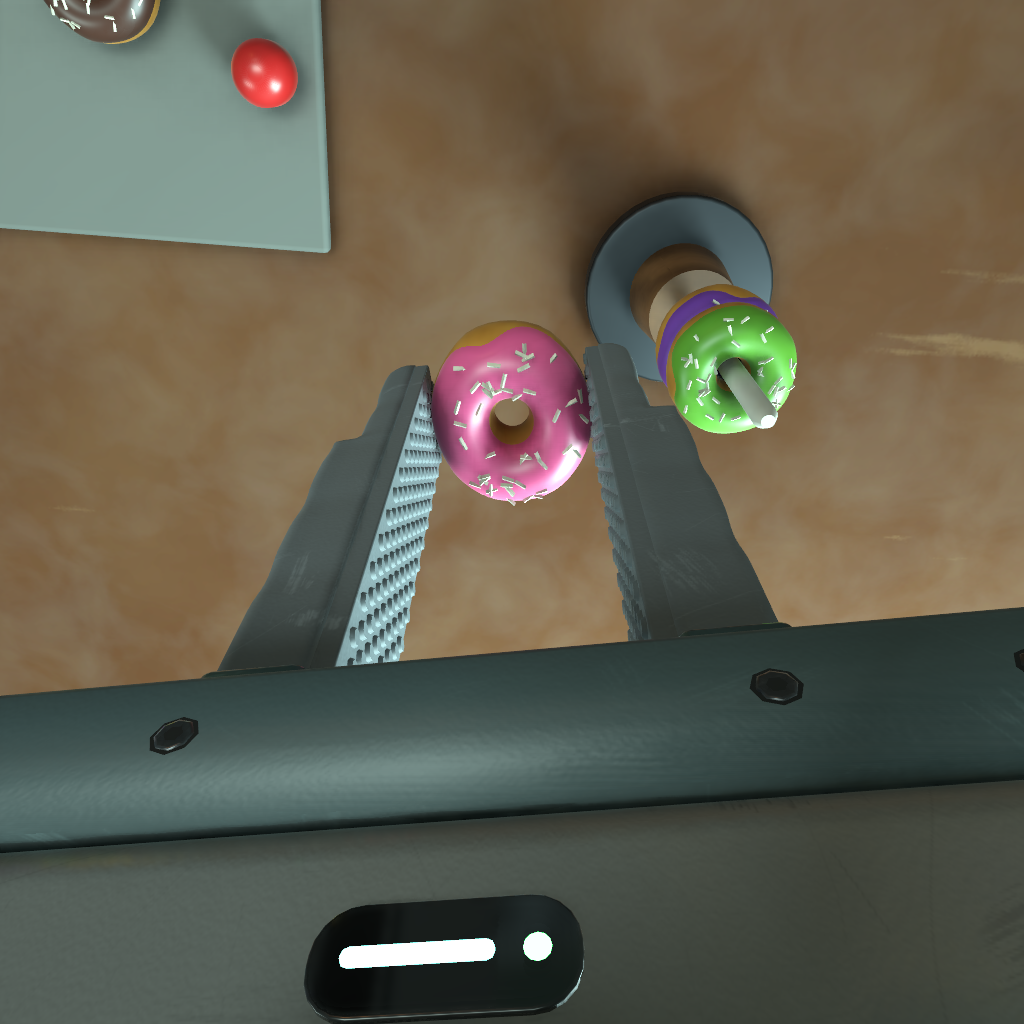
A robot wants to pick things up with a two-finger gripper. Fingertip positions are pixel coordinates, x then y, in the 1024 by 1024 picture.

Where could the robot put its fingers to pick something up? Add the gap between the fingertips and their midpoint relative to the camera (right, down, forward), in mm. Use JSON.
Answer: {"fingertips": [[264, 5], [277, 132]], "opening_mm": 46, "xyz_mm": [-102, -186, 324]}

